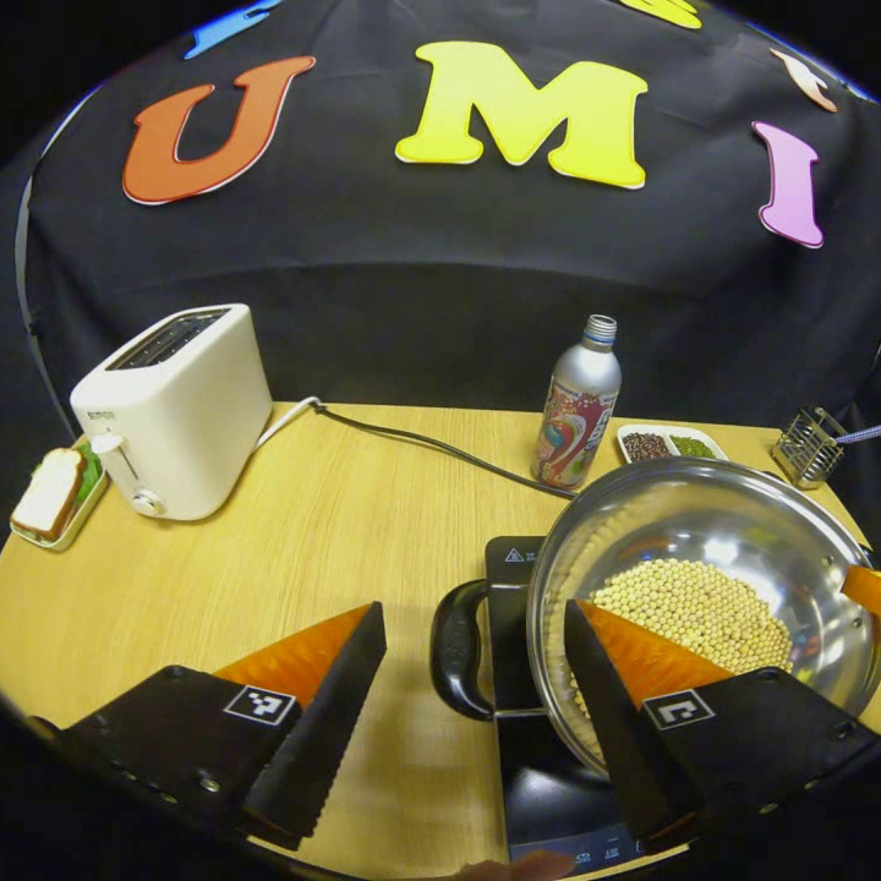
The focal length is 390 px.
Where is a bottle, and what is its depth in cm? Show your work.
Location: (579, 410)
Endpoints: (547, 393), (614, 411)
Size in pixels = √((614 − 547)² + (411 − 393)²) = 69 px
Real size ≈ 6.2 cm
Distance from the camera = focal length × real size / size in pixels = 390 × 6.2 / 69 = 35.0 cm
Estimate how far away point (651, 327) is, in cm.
56.5
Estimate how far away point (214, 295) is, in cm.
43.2
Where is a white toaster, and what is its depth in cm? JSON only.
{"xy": [169, 410], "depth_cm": 22.7}
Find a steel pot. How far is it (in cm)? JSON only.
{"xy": [726, 514], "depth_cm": 25.0}
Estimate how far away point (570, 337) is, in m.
0.57
